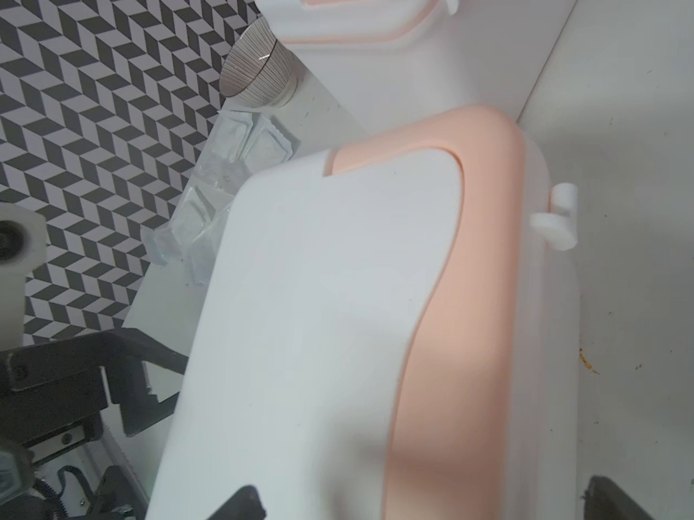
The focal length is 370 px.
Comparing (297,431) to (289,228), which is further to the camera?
(289,228)

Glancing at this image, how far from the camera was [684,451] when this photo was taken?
157mm

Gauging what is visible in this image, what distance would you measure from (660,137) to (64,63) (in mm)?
671

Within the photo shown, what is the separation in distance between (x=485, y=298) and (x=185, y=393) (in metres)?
0.151

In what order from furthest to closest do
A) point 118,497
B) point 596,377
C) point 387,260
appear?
point 118,497 > point 596,377 > point 387,260

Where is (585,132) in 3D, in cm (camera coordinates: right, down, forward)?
(17.3, -8.6, 25.1)

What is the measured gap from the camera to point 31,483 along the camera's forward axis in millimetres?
157

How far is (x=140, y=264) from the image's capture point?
25.38 inches

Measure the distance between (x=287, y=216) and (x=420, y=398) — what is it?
4.08 inches

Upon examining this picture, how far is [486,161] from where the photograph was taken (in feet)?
0.382

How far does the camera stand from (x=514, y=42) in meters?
0.251

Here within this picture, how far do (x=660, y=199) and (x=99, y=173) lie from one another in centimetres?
67.1

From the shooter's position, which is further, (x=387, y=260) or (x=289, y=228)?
(x=289, y=228)

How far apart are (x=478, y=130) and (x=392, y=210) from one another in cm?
3.9

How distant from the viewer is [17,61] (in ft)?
1.715

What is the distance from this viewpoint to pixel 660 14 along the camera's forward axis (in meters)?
0.250

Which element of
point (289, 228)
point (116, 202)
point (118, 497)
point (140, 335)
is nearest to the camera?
point (289, 228)

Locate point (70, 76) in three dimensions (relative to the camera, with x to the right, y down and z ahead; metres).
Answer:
(-0.356, -0.220, 0.555)

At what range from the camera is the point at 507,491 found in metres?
0.088

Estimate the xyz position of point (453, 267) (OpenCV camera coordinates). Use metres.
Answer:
(0.034, 0.002, 0.110)

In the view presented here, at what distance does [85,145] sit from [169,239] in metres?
0.159

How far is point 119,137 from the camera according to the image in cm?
60.1

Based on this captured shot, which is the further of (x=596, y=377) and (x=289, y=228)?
(x=596, y=377)
